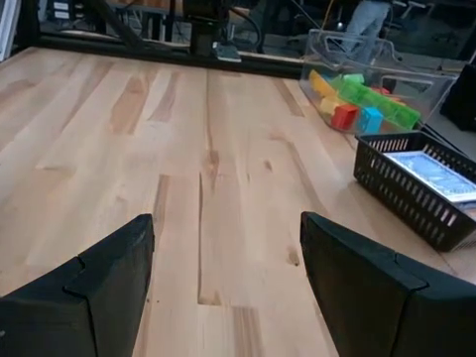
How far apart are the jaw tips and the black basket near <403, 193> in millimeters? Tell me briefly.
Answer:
300mm in a straight line.
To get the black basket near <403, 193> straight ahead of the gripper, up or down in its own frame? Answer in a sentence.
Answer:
Go down.
